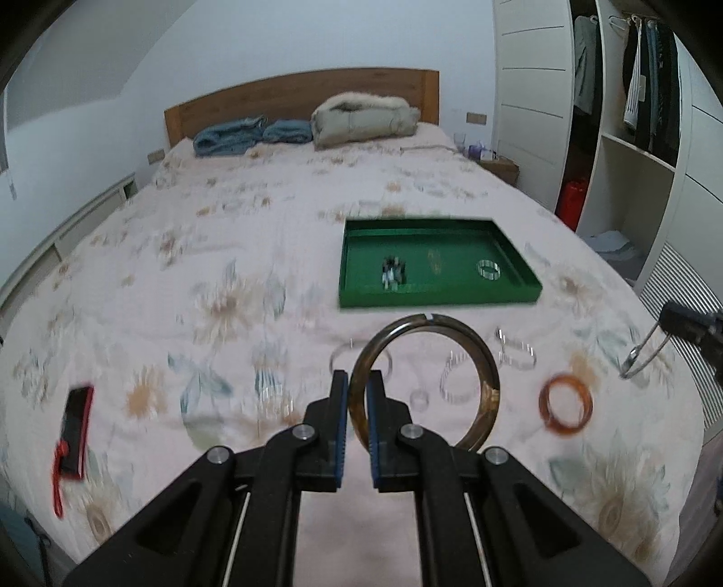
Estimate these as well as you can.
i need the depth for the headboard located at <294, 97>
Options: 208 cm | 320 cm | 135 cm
135 cm
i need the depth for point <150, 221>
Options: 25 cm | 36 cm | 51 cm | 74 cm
74 cm
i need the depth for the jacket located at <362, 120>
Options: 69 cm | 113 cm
113 cm
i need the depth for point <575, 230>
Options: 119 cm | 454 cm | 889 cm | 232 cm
119 cm
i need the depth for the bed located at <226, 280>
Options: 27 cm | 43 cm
43 cm
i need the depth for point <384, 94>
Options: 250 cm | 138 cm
138 cm
